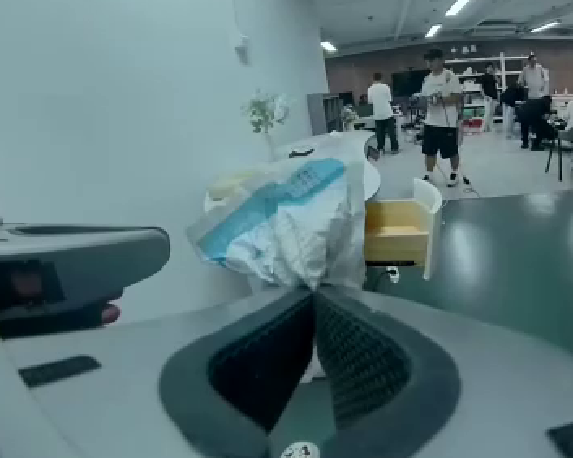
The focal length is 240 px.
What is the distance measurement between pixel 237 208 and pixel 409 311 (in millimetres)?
89

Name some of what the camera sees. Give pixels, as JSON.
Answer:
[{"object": "drawer", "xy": [395, 231]}]

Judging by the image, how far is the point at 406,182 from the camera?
286.0cm

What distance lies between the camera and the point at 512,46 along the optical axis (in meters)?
3.091

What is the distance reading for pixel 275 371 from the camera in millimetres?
94

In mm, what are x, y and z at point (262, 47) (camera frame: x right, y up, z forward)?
(-165, 1013, 1154)

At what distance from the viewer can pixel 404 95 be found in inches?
161.04

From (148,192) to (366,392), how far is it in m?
0.726

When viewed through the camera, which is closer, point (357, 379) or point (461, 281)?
point (357, 379)

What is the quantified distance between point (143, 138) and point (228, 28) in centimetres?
69.7

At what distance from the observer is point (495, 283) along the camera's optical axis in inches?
40.38

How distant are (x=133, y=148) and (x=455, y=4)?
4245 mm

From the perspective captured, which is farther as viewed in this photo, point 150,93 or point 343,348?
point 150,93

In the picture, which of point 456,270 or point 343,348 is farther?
point 456,270

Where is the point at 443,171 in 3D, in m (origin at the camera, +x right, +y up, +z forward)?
(2.130, 0.702, 2.860)

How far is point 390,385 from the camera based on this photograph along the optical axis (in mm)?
68

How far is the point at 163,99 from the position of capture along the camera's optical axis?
65.1 cm

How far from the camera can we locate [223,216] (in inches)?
4.91
